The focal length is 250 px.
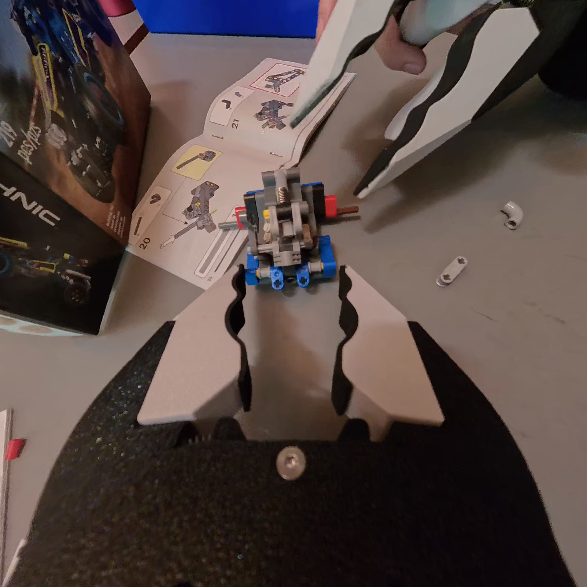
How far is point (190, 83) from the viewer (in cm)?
27.3

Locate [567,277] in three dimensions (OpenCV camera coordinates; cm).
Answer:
(17.7, -1.1, 15.9)

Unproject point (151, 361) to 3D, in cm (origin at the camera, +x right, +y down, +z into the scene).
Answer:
(-4.4, 2.1, 7.6)

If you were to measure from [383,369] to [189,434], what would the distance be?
56mm

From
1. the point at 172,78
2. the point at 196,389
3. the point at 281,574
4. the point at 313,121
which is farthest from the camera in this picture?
the point at 172,78

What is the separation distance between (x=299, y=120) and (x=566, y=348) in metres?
0.196

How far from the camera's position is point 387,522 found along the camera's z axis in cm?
4.2

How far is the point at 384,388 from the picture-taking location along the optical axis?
0.069m

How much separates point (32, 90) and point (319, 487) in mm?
223

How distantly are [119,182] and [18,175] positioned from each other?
0.077m

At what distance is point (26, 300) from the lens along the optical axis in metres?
0.124

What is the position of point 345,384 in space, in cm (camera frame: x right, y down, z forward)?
(1.5, 2.6, 7.1)

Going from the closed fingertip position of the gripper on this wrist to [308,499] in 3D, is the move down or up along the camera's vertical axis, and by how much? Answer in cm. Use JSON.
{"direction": "down", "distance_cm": 5.2}

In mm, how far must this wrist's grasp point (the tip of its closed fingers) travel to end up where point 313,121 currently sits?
159

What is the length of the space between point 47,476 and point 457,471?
0.671 feet

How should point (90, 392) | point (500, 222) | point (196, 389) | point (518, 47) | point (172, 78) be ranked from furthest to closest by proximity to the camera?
1. point (172, 78)
2. point (500, 222)
3. point (90, 392)
4. point (518, 47)
5. point (196, 389)

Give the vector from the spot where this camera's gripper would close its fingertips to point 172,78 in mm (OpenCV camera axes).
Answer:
(-137, -230, 126)

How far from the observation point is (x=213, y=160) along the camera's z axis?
21.1 cm

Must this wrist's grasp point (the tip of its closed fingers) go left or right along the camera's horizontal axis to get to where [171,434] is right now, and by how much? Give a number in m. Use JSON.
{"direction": "left", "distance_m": 0.029}

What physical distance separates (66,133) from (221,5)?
266mm

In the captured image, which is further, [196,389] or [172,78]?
[172,78]

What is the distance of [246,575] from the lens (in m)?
0.037

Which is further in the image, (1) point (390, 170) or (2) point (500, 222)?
(2) point (500, 222)

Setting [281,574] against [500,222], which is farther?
[500,222]

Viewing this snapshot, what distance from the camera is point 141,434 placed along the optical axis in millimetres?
58

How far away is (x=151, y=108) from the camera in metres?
0.261

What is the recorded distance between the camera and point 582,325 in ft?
0.484
